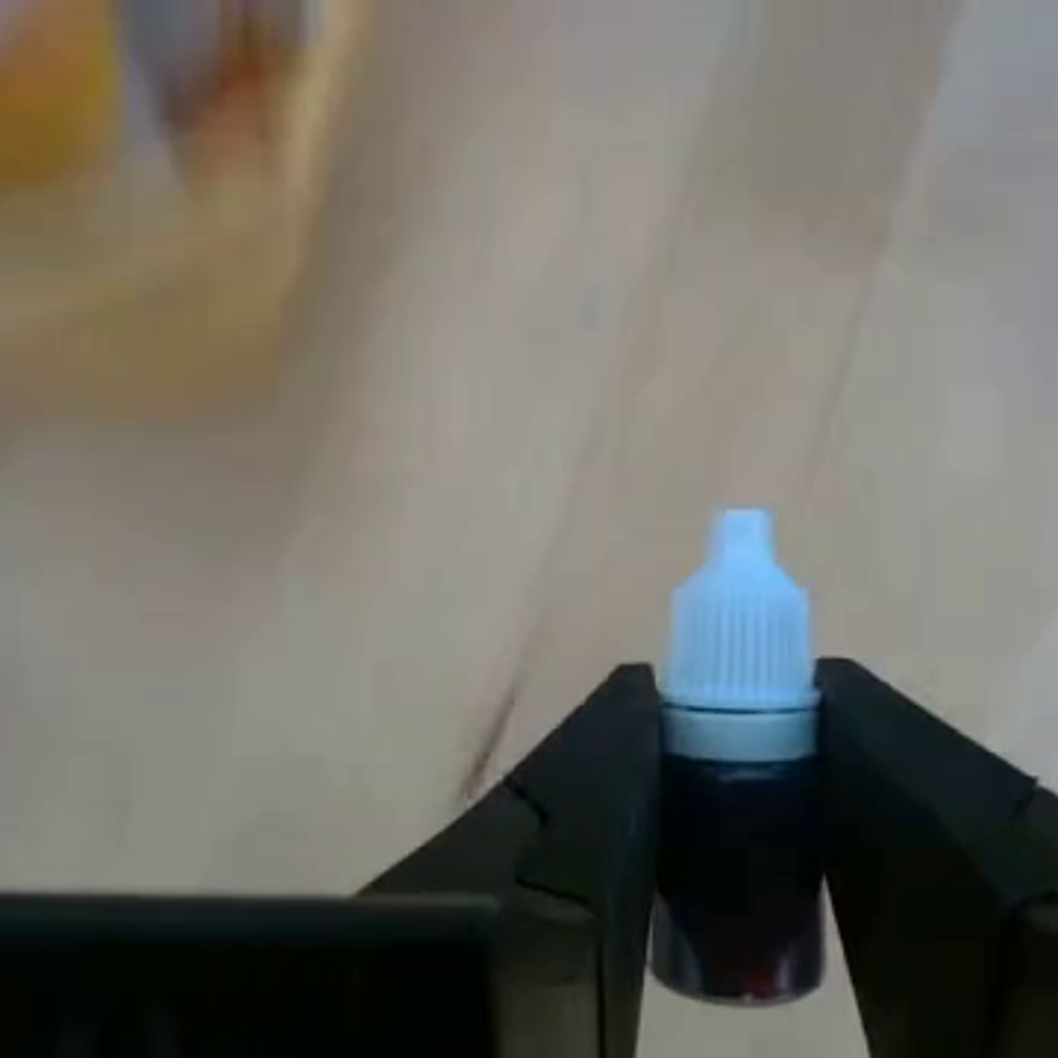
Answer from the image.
Which image half, right or left, should the arm drop a lid in so it is on the other side from the white cap near x=742, y=662?
Answer: Left
Trimming the picture strip by strip from its bottom, does the small dark food coloring bottle near x=736, y=953 survive longer than the white cap near x=742, y=662?
Answer: No
